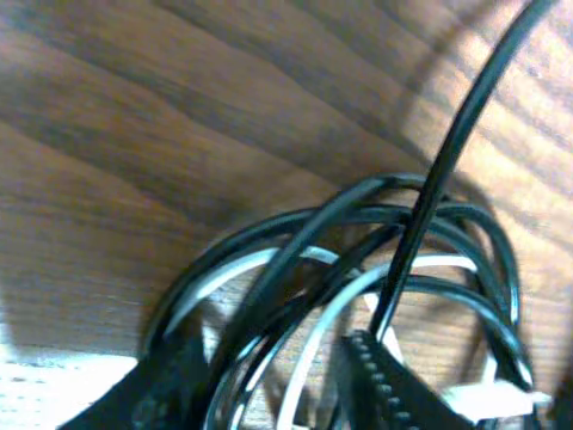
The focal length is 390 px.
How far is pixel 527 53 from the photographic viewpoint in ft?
0.349

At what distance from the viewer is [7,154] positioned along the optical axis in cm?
7.0

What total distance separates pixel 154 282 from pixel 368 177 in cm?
5.8

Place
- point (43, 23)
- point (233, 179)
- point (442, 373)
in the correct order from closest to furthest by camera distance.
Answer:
point (43, 23)
point (233, 179)
point (442, 373)

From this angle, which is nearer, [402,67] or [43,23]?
[43,23]

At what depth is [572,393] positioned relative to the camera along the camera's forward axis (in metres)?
0.176

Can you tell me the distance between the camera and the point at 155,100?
0.076 meters

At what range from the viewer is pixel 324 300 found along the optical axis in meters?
0.099

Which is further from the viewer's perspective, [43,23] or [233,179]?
[233,179]

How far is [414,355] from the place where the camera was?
5.11 inches

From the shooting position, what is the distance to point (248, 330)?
9.3 centimetres

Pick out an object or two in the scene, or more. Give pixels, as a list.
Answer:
- white cord (331,309)
- black cord (300,221)

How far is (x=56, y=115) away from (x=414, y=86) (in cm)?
8.1

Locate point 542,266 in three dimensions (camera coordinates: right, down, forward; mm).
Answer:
(89, 18, 139)

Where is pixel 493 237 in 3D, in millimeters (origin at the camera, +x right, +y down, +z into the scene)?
(61, 7, 118)

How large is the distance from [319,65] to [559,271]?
0.394ft

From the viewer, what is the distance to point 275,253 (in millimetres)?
92

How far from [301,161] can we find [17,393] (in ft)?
0.277
